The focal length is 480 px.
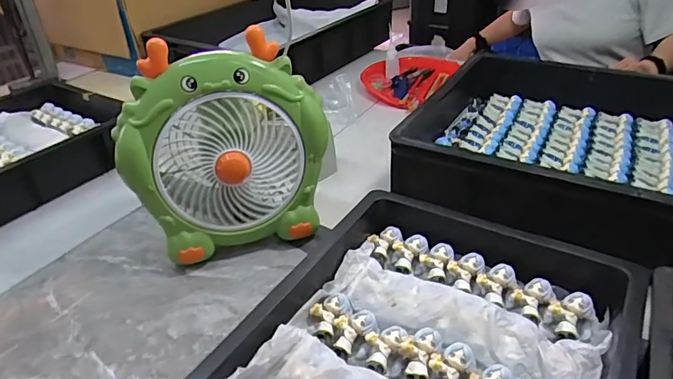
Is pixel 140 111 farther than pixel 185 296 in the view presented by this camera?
No

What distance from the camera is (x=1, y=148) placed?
833 millimetres

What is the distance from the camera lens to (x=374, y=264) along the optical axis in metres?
0.546

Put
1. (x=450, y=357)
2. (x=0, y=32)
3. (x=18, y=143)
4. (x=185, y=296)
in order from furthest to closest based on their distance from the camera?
(x=0, y=32), (x=18, y=143), (x=185, y=296), (x=450, y=357)

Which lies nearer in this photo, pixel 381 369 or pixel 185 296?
pixel 381 369

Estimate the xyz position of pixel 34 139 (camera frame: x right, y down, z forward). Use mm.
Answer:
(-541, -90, 854)

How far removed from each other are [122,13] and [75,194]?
558 millimetres

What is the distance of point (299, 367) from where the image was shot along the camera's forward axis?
17.10 inches

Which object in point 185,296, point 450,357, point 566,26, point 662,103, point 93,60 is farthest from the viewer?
point 93,60

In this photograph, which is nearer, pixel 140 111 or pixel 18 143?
pixel 140 111

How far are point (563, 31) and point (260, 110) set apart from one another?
85.5 centimetres

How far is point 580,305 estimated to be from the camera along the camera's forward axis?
0.483m

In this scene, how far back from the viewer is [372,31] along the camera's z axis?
1.293 metres

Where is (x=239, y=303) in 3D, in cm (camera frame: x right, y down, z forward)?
(-11.9, 13.9, 58.3)

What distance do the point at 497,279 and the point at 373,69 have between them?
2.373ft

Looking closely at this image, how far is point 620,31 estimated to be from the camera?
1.075 metres

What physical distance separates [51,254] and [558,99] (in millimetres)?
862

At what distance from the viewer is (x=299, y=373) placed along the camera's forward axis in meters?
0.430

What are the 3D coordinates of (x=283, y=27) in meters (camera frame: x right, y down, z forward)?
(-0.167, -0.509, 1.499)

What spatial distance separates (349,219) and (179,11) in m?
0.938

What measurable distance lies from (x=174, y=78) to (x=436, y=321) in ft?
1.281

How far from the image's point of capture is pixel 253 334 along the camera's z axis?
43.1 centimetres

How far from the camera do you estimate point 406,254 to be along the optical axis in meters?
0.572
